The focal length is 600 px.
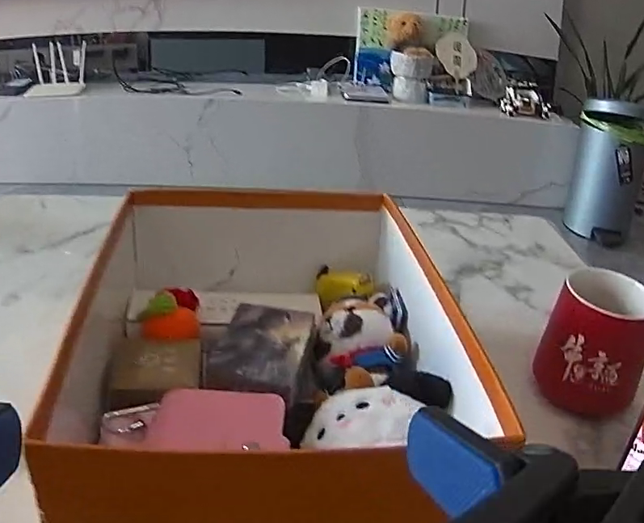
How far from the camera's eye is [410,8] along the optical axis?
75.22 inches

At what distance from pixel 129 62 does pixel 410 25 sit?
96.1 cm

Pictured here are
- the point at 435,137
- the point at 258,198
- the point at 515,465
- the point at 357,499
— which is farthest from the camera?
the point at 435,137

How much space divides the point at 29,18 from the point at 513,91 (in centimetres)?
168.1

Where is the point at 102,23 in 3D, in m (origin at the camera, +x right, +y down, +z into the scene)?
(-0.725, -0.823, 1.857)

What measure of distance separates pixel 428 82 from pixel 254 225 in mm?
1596

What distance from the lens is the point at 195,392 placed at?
328 millimetres

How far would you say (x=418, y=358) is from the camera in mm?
392

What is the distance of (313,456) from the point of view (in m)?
0.223

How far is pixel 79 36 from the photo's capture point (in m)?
1.872

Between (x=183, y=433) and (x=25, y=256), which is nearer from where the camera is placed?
(x=183, y=433)

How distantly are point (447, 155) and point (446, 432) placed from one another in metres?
1.866

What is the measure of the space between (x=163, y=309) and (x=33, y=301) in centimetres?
17.8

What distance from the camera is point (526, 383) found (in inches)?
18.11

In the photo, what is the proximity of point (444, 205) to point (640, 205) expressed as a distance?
34.30 inches

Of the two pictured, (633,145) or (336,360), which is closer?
(336,360)

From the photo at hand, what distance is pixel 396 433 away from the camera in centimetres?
29.4

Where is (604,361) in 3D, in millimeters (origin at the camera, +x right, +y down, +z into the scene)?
(204, 69, 395)

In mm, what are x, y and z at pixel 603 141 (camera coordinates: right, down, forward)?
(858, -352, 1662)

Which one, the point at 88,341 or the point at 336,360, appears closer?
the point at 88,341

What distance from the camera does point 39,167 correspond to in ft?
5.991

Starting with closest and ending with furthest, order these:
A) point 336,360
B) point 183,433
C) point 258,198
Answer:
point 183,433 < point 336,360 < point 258,198

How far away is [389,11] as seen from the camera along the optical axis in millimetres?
1906
